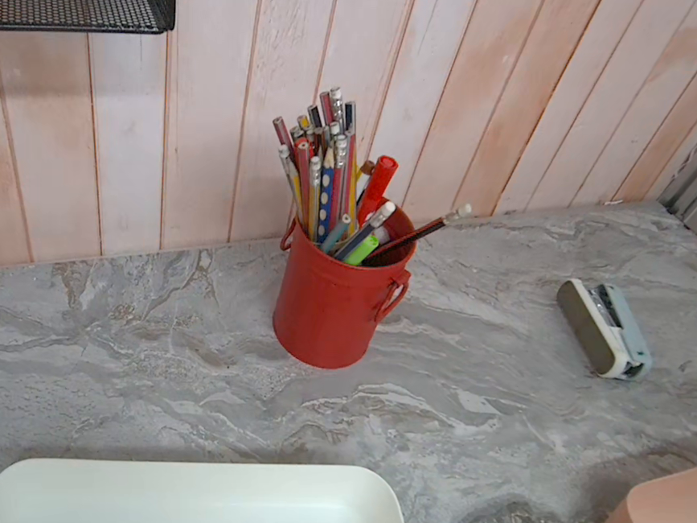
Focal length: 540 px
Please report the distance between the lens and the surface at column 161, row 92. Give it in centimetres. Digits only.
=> 45.8
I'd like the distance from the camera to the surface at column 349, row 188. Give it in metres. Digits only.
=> 0.397
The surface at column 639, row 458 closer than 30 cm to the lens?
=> no
